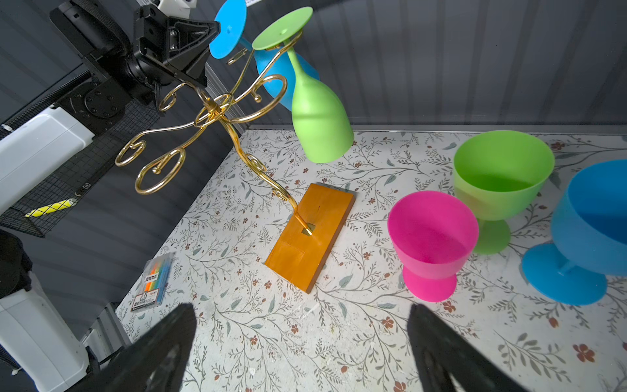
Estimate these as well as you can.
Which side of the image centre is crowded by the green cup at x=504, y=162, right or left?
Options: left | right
right
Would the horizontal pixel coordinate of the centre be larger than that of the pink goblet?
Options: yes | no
no
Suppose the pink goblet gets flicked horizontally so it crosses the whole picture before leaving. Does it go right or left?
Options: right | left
left
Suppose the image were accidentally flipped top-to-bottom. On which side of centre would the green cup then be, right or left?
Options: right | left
right
